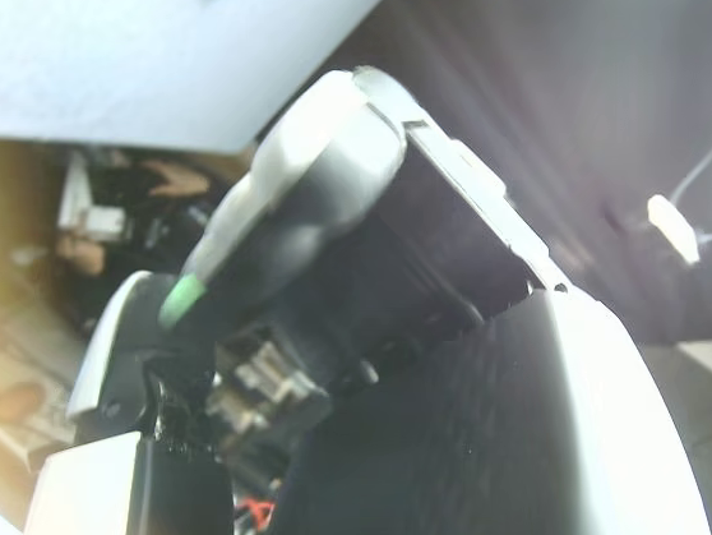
Given 30 centimeters, is the spot at pixel column 18, row 113 nearer the camera than that?
no
Of the two, the spot at pixel column 37, row 49 and the spot at pixel column 194, row 50, which is closest to the camera?
spot at pixel column 37, row 49
Under 17 centimeters from the camera, the spot at pixel column 7, row 12?
no
The spot at pixel column 528, row 86 is how far from the camera? Give it in cm. No need to be exact. Leave out the unit.
76
For the spot at pixel column 51, row 17 and the spot at pixel column 539, row 120, which is farther from the camera?
spot at pixel column 539, row 120
How far is the spot at pixel column 37, row 49 located from the spot at pixel column 7, row 12? Give it in cm. No need to be exact. Leave out the unit.
4
